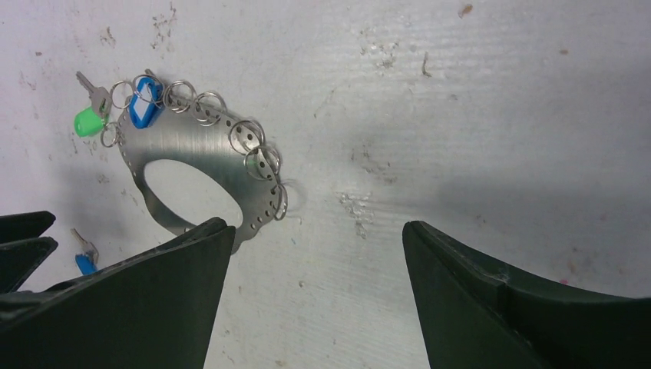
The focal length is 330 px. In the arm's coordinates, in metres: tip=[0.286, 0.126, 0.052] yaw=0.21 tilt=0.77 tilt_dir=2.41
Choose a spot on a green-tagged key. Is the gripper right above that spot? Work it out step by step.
Green-tagged key: at (89, 123)
Where the gripper would land: (360, 195)
Offset right in the image ≈ -0.276 m
Offset up in the image ≈ 0.028 m
Image right, in the arm's axes = (cos(yaw), sin(yaw)) = (cos(0.21), sin(0.21)) = (0.978, 0.208)
Image up, in the arm's axes = (-sin(yaw), cos(yaw)) = (-0.208, 0.978)
Move = offset right × image right + offset up × image up = -0.276 × (0.978, 0.208) + 0.028 × (-0.208, 0.978) = (-0.276, -0.030) m
Goal = tip + move = (0.286, 0.126) + (-0.276, -0.030) = (0.010, 0.096) m
Length of the move = √((-0.276)² + (-0.030)²) = 0.278 m
Lined up (within 0.02 m)? 0.278 ≥ 0.02, so no
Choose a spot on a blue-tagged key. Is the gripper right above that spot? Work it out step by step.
Blue-tagged key: at (145, 111)
Where the gripper would land: (360, 195)
Offset right in the image ≈ -0.178 m
Offset up in the image ≈ 0.042 m
Image right, in the arm's axes = (cos(yaw), sin(yaw)) = (cos(0.21), sin(0.21)) = (0.978, 0.208)
Image up, in the arm's axes = (-sin(yaw), cos(yaw)) = (-0.208, 0.978)
Move = offset right × image right + offset up × image up = -0.178 × (0.978, 0.208) + 0.042 × (-0.208, 0.978) = (-0.183, 0.004) m
Goal = tip + move = (0.286, 0.126) + (-0.183, 0.004) = (0.103, 0.130) m
Length of the move = √((-0.183)² + 0.004²) = 0.183 m
Lined up (within 0.02 m)? 0.183 ≥ 0.02, so no
